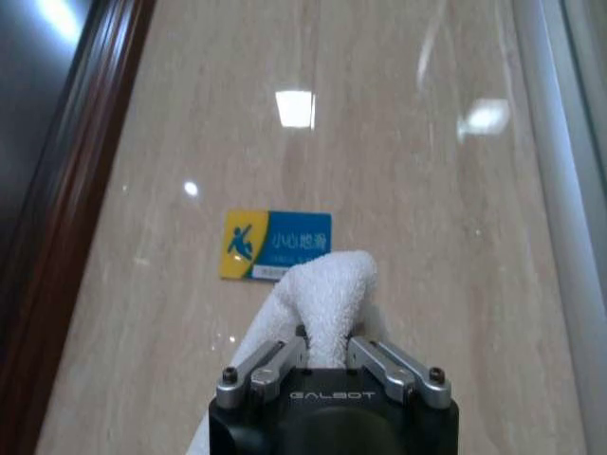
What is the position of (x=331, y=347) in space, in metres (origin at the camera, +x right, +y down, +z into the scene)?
(0.014, 0.052, 0.186)

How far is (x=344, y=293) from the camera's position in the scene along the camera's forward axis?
0.201 m

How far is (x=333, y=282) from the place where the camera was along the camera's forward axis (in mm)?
205

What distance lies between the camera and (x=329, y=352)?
0.608 feet

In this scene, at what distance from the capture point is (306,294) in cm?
20.9

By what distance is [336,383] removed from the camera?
144 millimetres

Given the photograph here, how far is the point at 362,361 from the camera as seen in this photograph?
0.547 feet

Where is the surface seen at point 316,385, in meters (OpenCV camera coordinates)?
(0.004, 0.053, 0.142)

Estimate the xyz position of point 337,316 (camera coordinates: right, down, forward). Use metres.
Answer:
(0.018, 0.039, 0.195)

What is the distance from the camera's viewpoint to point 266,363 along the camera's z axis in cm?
15.8

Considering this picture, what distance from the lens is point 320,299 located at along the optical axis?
202 mm

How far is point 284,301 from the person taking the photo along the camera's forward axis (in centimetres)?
22.3
